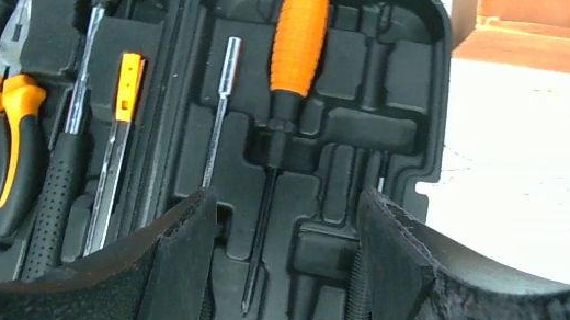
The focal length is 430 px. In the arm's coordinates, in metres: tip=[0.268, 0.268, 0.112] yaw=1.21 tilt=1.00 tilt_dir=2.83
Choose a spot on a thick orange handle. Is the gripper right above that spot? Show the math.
Thick orange handle: pixel (299, 36)
Where the gripper would land: (300, 198)
Error right in the image ≈ 0.001 m
Error up in the image ≈ 0.088 m
Image right, in the arm's axes = (cos(yaw), sin(yaw)) = (cos(1.21), sin(1.21)) = (0.353, 0.936)
Image up, in the arm's axes = (-sin(yaw), cos(yaw)) = (-0.936, 0.353)
Move = error right × image right + error up × image up = 0.001 × (0.353, 0.936) + 0.088 × (-0.936, 0.353) = (-0.082, 0.032) m
Target = tip + move = (0.268, 0.268) + (-0.082, 0.032) = (0.186, 0.300) m
Distance to move = √((-0.082)² + 0.032²) = 0.088 m
Lined up (within 0.02 m)? 0.088 ≥ 0.02, so no
